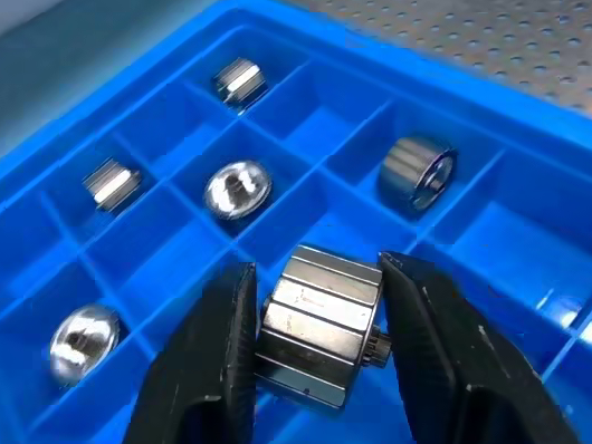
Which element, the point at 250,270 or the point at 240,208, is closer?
the point at 250,270

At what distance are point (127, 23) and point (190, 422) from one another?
41.6 cm

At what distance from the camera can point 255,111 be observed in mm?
221

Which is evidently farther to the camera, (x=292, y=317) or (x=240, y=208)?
(x=240, y=208)

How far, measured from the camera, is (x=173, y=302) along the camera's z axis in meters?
0.169

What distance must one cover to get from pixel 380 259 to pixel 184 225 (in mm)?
149

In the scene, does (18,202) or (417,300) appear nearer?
(417,300)

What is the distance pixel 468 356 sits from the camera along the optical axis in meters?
0.066

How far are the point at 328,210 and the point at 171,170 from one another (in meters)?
0.098

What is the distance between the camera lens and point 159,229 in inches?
8.61

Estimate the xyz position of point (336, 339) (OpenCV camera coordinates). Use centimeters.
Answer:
(0.8, 2.4, 8.8)

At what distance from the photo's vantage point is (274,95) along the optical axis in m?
0.224

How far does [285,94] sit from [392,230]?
9.8 cm

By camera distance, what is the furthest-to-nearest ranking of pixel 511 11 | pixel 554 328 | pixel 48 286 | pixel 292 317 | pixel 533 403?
pixel 511 11
pixel 48 286
pixel 554 328
pixel 292 317
pixel 533 403

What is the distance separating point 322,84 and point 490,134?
0.314 ft

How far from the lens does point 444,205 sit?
0.669 ft

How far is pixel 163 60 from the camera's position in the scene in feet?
0.752

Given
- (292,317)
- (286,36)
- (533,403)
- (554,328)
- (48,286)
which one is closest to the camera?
(533,403)

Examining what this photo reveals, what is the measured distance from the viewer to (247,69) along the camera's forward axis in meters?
0.239

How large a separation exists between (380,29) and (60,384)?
273 millimetres

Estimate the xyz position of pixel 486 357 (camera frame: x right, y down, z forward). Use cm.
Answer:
(2.8, 2.0, 6.6)

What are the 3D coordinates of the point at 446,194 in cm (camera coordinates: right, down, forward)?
(6.9, -1.3, 20.6)

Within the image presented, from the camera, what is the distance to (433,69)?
0.590 feet
